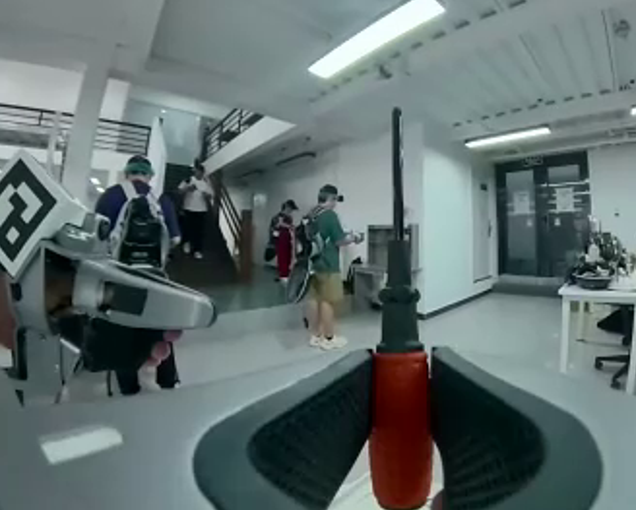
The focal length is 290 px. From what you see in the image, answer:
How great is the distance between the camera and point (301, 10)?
1921 millimetres

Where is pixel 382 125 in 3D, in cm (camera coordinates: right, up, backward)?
(95.1, 203.3, -423.7)

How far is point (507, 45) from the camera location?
6.262ft

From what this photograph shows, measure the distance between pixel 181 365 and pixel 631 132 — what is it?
6574mm

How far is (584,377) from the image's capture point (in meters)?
1.712

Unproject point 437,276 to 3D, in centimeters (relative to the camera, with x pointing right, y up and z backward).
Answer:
(168.0, -34.2, -399.6)

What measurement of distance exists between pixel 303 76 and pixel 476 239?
12.631 feet

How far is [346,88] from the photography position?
3.071 metres

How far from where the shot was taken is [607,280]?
1.449 meters

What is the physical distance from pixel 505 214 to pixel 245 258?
524.6 cm

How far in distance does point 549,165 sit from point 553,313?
111.04 inches

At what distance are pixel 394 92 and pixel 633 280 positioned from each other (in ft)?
10.788

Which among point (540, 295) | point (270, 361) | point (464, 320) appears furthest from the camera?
point (540, 295)

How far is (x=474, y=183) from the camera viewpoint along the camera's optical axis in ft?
14.930

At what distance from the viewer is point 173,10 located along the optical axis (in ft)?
6.475

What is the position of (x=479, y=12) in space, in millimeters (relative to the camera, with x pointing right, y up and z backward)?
(1176, 1924, -1599)

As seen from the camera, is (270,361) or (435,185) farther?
(435,185)

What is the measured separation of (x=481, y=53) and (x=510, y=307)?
3693 mm

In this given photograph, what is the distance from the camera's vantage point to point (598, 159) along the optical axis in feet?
10.928

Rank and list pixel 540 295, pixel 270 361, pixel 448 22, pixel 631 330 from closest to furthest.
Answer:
1. pixel 631 330
2. pixel 448 22
3. pixel 270 361
4. pixel 540 295

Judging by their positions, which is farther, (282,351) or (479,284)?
(479,284)

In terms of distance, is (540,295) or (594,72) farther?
(540,295)

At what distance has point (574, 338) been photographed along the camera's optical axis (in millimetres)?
2404
